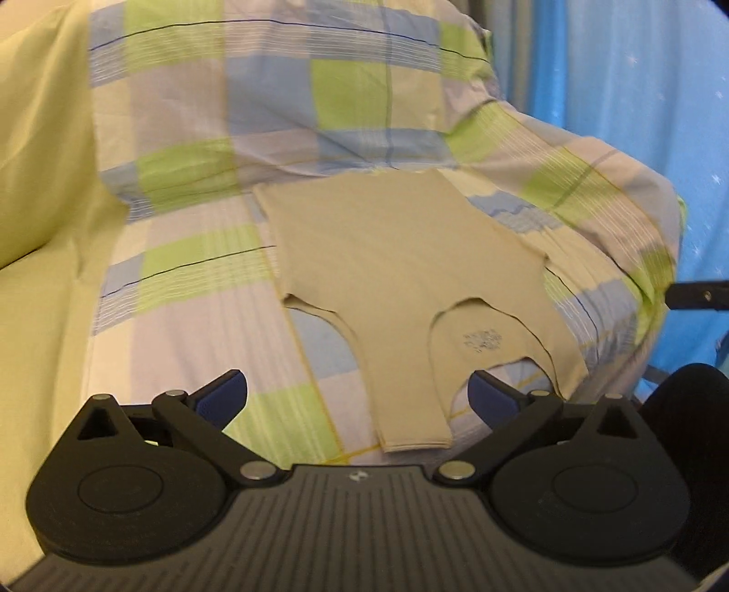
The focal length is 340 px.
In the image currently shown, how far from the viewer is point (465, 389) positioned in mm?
282

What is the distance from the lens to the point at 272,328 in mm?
314

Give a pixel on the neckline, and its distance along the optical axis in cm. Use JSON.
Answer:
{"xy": [482, 339], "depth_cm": 32.1}

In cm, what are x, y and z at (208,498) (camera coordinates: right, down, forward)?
(-2.7, 3.8, 4.9)

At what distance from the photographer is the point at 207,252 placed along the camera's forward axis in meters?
0.410

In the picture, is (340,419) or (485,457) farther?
(340,419)

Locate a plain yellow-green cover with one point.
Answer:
[41, 228]

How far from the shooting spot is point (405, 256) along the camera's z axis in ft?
1.361

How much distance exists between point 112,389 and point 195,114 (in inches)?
16.78

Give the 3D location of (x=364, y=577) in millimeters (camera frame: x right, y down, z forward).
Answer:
(1, 41, 36)

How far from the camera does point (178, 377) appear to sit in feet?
0.859

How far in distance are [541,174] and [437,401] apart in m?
0.517

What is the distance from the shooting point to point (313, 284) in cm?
36.4

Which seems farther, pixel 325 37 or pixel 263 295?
pixel 325 37

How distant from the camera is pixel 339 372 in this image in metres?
0.282

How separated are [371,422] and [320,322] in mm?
111

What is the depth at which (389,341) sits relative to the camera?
1.016 ft

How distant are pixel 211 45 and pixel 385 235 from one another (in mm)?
418

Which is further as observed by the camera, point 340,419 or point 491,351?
point 491,351
